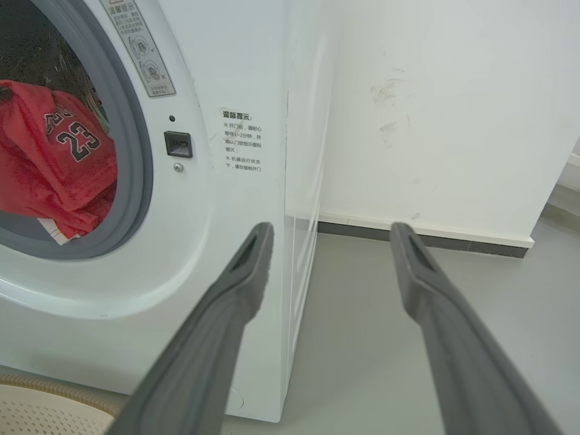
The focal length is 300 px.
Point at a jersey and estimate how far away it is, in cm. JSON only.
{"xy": [45, 157], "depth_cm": 28.6}
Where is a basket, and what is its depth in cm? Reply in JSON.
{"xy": [15, 405], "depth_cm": 39.4}
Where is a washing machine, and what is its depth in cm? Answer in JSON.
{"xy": [226, 241], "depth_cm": 29.3}
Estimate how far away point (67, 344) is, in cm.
42.6
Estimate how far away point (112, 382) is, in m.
0.476
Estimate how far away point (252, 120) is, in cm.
22.9
